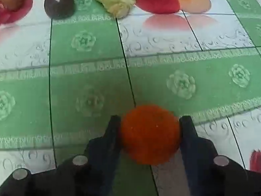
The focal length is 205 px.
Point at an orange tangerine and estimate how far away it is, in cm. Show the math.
Location: (150, 133)
Edges: (121, 134), (180, 134)
Size in pixels = 180 − 121 = 59 px
True size ≈ 3.1 cm
Distance = focal length × true size ÷ size in pixels = 205 × 3.1 ÷ 59 = 10.8 cm
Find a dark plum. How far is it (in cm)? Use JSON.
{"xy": [59, 4], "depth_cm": 15.3}
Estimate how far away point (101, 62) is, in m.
0.150
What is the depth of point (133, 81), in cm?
14.8
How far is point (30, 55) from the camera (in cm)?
14.1
